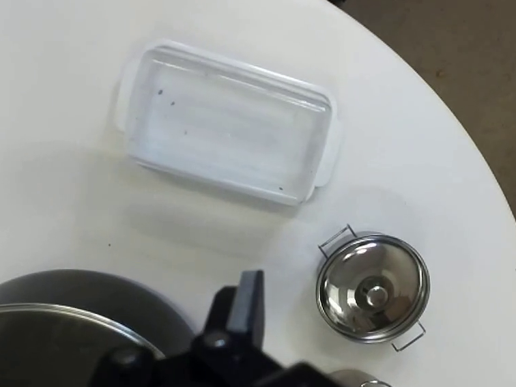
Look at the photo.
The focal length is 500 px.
Question: Tell me the width of the lid in the real world. Give it in mm. Answer in JSON.
Answer: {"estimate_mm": 98}

Question: Looking at this photo, what's the depth of the lid? Give it in mm. Answer in JSON.
Answer: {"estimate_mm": 438}

